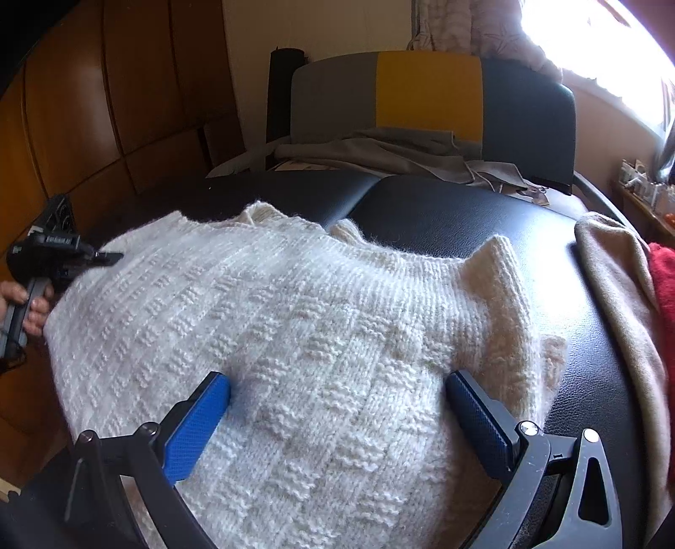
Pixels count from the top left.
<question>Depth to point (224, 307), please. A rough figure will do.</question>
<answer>Approx. 15 cm.</answer>
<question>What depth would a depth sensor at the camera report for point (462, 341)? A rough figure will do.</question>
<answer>Approx. 12 cm.</answer>
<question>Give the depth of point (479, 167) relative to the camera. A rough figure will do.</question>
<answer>Approx. 61 cm.</answer>
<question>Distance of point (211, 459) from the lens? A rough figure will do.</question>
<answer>Approx. 8 cm.</answer>
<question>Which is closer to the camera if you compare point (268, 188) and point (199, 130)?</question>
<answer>Point (268, 188).</answer>
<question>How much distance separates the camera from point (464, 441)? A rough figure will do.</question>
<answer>Approx. 9 cm.</answer>
